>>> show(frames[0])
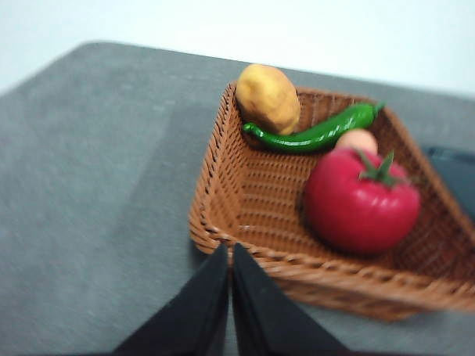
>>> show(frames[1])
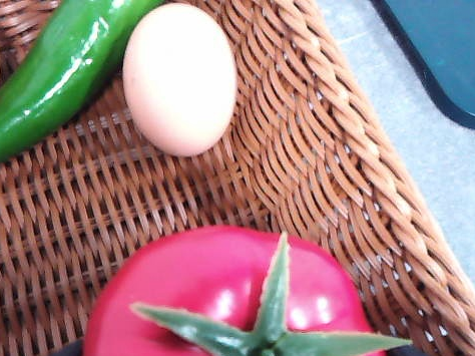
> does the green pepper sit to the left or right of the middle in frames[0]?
right
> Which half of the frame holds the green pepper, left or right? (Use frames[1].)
left
